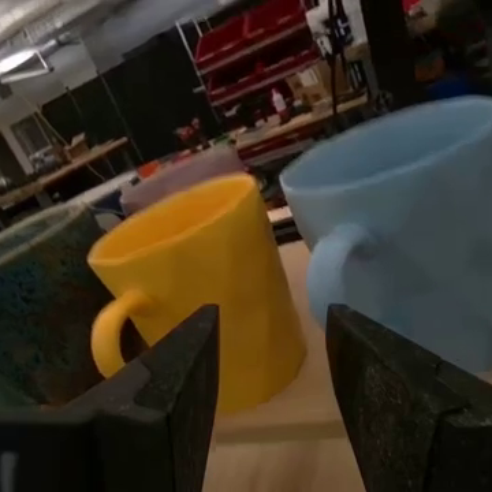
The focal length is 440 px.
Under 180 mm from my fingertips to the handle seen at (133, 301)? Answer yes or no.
yes
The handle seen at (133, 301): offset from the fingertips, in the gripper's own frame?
left: 57 mm; down: 31 mm; forward: 76 mm
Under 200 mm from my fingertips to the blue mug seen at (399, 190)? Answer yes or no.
yes
